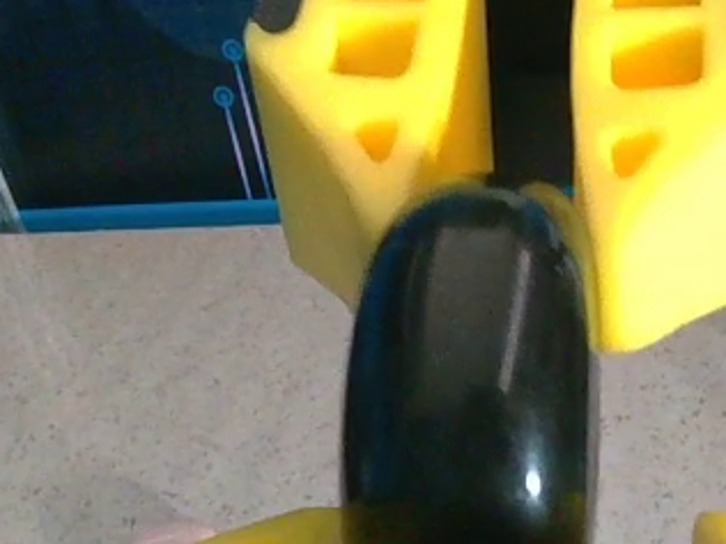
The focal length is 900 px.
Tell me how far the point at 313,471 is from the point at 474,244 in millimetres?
432

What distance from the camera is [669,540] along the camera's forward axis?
0.396 meters

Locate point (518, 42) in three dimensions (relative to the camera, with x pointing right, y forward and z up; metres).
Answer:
(0.027, 0.155, 0.041)

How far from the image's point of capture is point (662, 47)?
0.098 m

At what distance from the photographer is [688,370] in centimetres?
49.1

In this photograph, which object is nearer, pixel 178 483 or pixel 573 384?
pixel 573 384

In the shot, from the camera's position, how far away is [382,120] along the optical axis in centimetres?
9.7

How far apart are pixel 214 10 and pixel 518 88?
2.019 ft

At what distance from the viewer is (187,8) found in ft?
2.411

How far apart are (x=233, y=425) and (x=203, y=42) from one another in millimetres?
350

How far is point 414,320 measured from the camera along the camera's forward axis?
6.9 cm

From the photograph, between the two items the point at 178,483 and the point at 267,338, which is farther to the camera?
the point at 267,338

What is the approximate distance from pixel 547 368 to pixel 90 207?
839 millimetres

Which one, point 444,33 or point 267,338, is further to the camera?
point 267,338

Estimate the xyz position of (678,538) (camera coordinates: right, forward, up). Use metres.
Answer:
(0.144, 0.396, -0.122)

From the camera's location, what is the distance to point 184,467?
0.515 m

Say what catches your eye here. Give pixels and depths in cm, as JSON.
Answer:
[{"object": "charging case", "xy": [467, 441], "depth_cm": 6.4}]

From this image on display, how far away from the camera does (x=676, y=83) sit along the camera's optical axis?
0.100 meters
